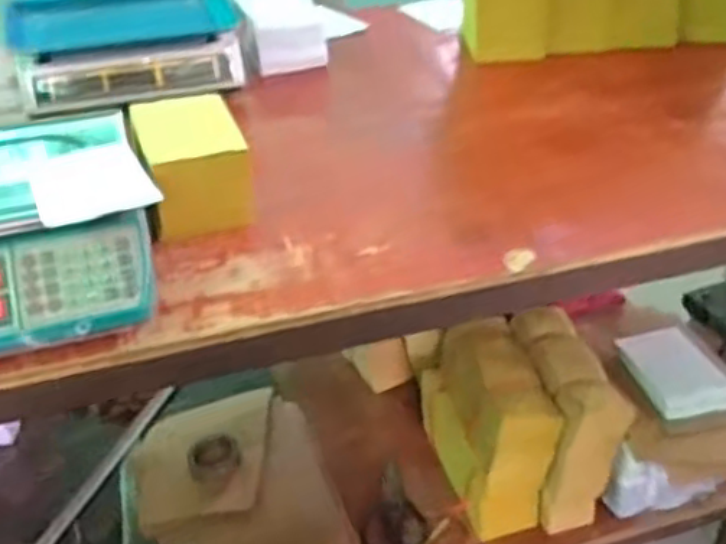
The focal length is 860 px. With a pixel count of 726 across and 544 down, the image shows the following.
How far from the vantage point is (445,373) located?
1362 millimetres

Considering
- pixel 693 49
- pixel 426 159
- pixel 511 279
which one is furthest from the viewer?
pixel 693 49

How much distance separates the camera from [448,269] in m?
0.983

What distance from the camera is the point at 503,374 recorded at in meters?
1.246

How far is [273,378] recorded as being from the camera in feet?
4.964

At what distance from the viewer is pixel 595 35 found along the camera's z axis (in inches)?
55.96

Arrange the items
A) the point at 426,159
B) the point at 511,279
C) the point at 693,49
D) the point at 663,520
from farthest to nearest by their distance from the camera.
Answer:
the point at 693,49
the point at 663,520
the point at 426,159
the point at 511,279

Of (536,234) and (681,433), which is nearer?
(536,234)

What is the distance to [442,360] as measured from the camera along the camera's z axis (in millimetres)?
1372

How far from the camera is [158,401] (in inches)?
56.11

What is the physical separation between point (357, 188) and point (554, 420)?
1.377 ft

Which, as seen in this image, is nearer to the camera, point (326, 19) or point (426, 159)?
point (426, 159)

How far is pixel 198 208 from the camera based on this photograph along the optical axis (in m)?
0.960

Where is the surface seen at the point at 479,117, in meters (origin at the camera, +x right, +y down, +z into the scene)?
(0.162, -0.214, 1.188)

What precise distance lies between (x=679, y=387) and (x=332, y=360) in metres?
0.584

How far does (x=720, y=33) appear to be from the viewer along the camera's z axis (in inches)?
55.87

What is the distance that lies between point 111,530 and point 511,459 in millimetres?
598

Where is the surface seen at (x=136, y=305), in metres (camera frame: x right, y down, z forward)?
(-0.220, 0.032, 0.834)

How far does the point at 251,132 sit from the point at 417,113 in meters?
0.260

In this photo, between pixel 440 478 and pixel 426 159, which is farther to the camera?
pixel 440 478

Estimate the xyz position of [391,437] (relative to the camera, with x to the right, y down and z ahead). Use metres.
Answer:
(0.048, 0.279, 1.437)

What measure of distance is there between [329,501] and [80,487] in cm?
43.2

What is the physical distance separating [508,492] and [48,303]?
703 mm
